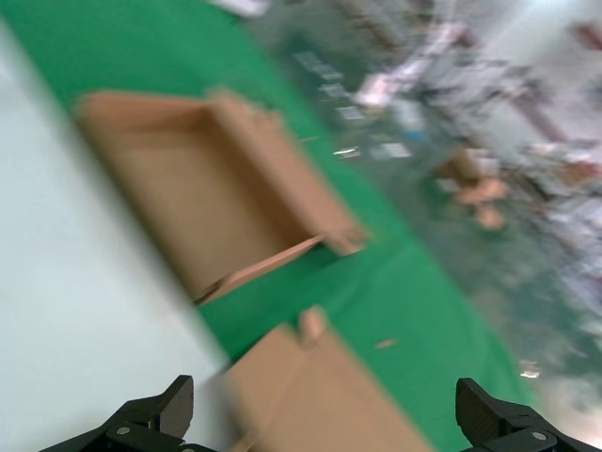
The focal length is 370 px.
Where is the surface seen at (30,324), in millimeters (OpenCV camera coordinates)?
(-187, 66, 250)

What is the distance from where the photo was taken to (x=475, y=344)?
670 millimetres

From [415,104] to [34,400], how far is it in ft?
14.268

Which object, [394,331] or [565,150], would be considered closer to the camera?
[394,331]

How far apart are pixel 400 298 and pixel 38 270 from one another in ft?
1.628

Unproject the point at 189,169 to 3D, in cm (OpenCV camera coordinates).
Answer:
(-14.6, -7.5, 47.4)

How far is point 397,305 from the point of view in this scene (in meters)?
0.590

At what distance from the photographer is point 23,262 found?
0.898 ft

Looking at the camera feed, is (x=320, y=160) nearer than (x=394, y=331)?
No

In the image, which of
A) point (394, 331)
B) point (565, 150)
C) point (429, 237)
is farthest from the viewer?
point (565, 150)

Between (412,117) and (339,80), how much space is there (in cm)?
88.1

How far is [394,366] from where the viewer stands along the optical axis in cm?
49.2

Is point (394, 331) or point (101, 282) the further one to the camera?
point (394, 331)

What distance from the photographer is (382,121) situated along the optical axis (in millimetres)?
3521

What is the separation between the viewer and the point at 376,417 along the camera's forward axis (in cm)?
40.7

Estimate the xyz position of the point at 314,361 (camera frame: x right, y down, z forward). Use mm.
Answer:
(13, 143, 398)

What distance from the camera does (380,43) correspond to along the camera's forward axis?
3988 millimetres

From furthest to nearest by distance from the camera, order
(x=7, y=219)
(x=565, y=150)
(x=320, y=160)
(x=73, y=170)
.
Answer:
(x=565, y=150) > (x=320, y=160) > (x=73, y=170) > (x=7, y=219)

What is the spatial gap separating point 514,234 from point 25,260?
407.0 centimetres

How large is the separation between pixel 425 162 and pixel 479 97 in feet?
3.342

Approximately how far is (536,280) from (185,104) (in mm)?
3826

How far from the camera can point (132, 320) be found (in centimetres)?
29.5

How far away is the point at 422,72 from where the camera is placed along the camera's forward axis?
3918 mm
